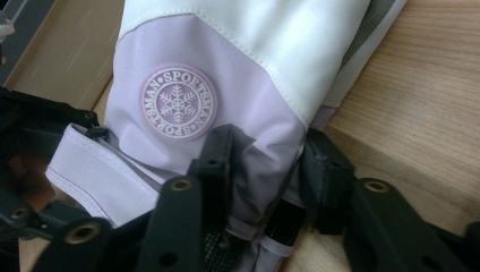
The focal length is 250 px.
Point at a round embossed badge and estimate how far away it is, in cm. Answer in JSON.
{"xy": [179, 98], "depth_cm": 9.4}
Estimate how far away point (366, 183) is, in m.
0.070
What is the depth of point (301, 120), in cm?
8.7
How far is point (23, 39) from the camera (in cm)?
20.6
